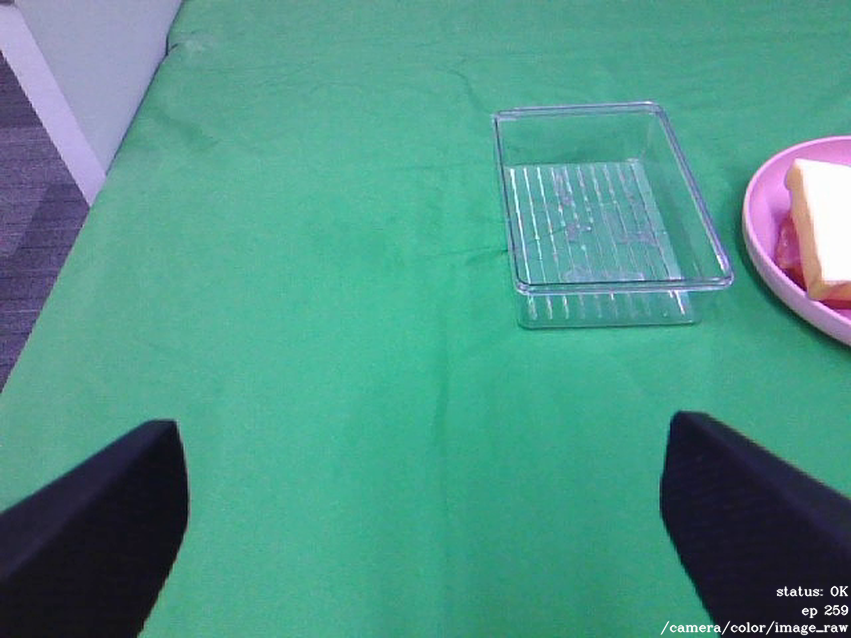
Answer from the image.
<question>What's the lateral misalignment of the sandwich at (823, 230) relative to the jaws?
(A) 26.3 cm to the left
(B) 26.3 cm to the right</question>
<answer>B</answer>
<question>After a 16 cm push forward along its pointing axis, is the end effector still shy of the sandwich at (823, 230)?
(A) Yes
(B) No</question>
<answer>A</answer>
